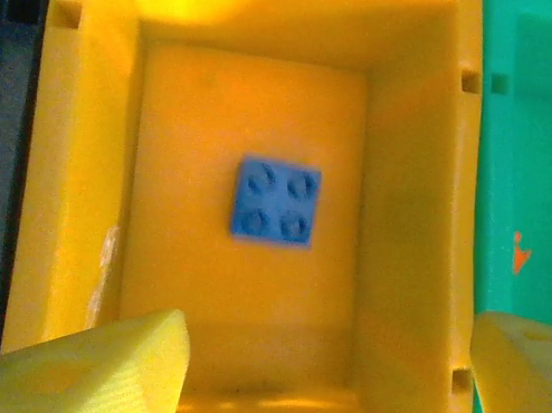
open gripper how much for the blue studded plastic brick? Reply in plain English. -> The true width of the blue studded plastic brick is 34 mm.
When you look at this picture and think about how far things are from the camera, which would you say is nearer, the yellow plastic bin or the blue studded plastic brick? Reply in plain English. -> Looking at the yellow plastic bin and the blue studded plastic brick, the camera sits closer to the yellow plastic bin.
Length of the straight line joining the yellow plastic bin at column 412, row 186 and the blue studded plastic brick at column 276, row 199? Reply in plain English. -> The distance of the yellow plastic bin from the blue studded plastic brick is about 59 mm.
